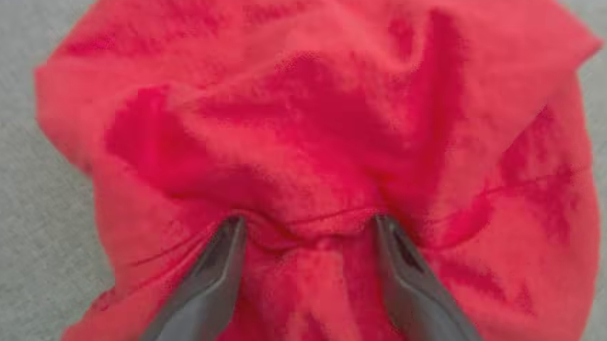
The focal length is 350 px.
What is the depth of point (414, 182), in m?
0.10
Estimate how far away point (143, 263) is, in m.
0.10
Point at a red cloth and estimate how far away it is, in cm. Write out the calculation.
Position in the image: (301, 94)
Edge pixels: (96, 214), (597, 214)
Size in the image = 597 - 96 = 501 px
True size ≈ 14.2 cm
Distance = focal length * true size / size in the image = 350 * 14.2 / 501 = 9.9 cm
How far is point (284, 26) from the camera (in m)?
0.11
